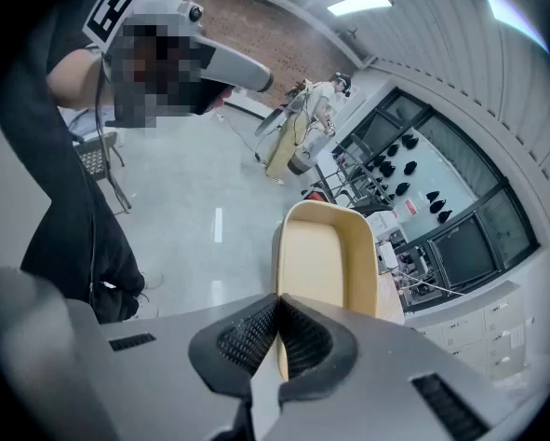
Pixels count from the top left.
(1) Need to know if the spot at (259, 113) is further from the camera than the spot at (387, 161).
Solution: yes
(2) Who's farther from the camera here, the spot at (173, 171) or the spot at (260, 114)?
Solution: the spot at (260, 114)
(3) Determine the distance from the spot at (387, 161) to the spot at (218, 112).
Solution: 3.98 m
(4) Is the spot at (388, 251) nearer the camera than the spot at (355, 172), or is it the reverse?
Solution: the spot at (388, 251)
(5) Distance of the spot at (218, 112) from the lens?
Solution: 2.72 m
